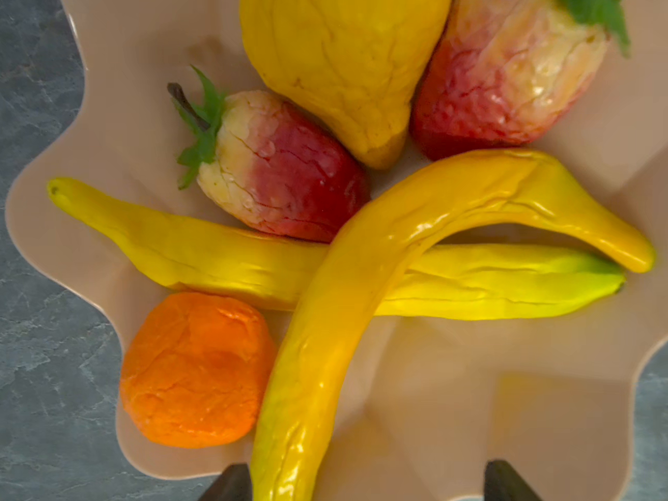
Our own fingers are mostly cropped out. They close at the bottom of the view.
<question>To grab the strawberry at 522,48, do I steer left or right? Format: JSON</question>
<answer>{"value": "right"}</answer>
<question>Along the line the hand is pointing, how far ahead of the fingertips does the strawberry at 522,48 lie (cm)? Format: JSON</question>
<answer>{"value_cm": 5.4}</answer>
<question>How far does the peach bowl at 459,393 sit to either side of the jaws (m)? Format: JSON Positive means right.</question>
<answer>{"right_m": 0.048}</answer>
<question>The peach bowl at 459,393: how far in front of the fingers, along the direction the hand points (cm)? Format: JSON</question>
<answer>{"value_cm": 6.2}</answer>
